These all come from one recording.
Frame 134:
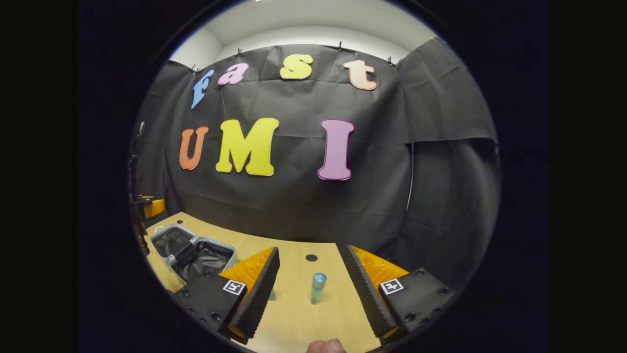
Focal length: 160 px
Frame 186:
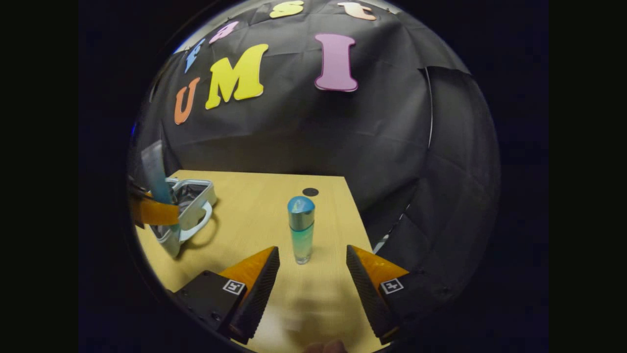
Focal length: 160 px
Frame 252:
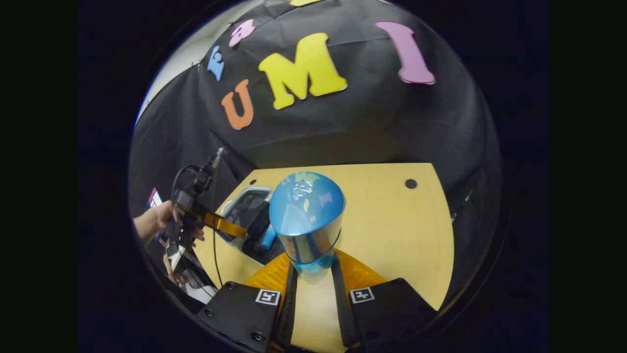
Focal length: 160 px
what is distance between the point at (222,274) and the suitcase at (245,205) 393 mm
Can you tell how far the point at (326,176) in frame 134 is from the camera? 804 mm
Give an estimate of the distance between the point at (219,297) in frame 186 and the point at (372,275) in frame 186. 93 mm
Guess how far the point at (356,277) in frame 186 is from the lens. 103 mm
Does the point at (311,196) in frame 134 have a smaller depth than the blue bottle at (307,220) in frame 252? no
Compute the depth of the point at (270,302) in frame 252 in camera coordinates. 63 mm
